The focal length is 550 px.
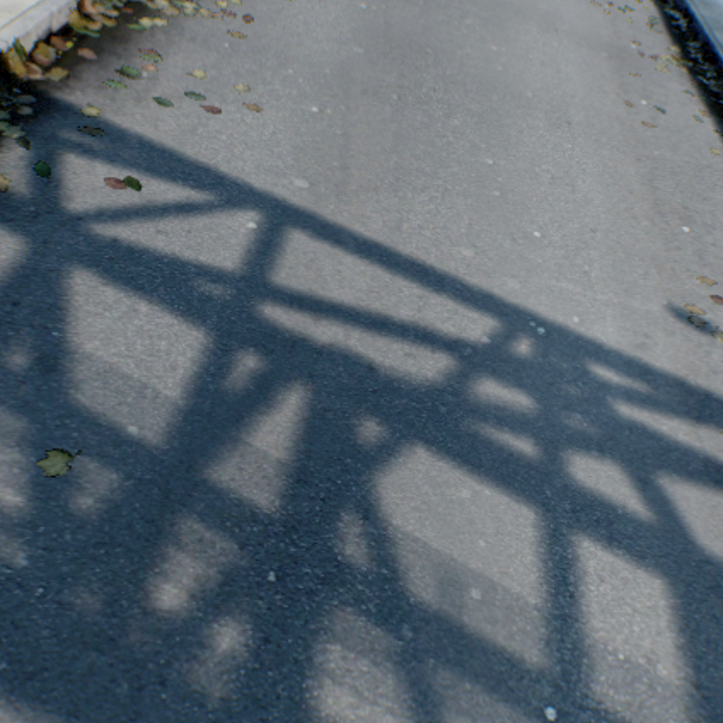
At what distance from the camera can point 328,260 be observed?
3.86 m

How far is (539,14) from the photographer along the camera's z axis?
8.10 meters

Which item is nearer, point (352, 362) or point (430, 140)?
point (352, 362)

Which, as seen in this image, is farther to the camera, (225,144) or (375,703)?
(225,144)

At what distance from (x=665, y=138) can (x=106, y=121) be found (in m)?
6.08

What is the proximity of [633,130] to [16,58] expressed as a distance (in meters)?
6.27

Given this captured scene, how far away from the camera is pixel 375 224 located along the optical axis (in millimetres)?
4234

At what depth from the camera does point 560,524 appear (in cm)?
303

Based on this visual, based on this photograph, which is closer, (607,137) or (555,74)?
(607,137)

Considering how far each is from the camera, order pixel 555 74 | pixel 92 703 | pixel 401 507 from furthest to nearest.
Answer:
pixel 555 74
pixel 401 507
pixel 92 703

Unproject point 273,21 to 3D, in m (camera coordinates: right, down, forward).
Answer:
(-0.94, -3.64, 5.89)

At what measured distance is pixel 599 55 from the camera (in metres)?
7.68

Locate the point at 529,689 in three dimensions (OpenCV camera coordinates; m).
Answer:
(0.77, 1.50, 2.48)

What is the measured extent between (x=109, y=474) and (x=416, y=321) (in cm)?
210

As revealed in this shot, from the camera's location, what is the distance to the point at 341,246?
398 centimetres

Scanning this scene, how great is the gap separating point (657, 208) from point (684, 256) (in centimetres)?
69

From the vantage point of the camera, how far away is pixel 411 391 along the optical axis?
3.34 metres

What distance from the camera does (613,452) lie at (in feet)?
11.3

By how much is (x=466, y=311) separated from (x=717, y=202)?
3.86 m

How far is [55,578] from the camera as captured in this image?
7.51ft

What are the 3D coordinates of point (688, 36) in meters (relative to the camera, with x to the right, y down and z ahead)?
(5.46, -5.42, 9.19)

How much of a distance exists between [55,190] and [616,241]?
14.8 ft

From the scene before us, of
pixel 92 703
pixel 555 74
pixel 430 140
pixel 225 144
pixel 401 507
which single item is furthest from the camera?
pixel 555 74
